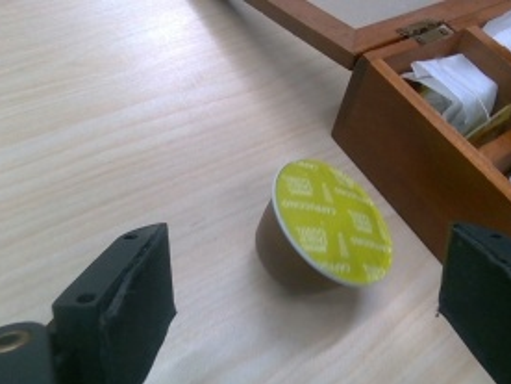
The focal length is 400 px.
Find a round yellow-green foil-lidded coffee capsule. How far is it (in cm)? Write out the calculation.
Pixel: (332, 225)
Edges: (280, 171), (384, 274)
Span in pixels = sqrt((384 - 280)^2 + (274 - 171)^2) = 146 px
Physical span: about 5.1 cm
Distance = focal length * physical span / span in pixels = 400 * 5.1 / 146 = 14.0 cm
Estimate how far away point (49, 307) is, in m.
0.148
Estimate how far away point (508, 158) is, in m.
0.154
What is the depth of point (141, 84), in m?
0.213
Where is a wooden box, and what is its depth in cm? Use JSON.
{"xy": [439, 177], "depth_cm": 16.0}
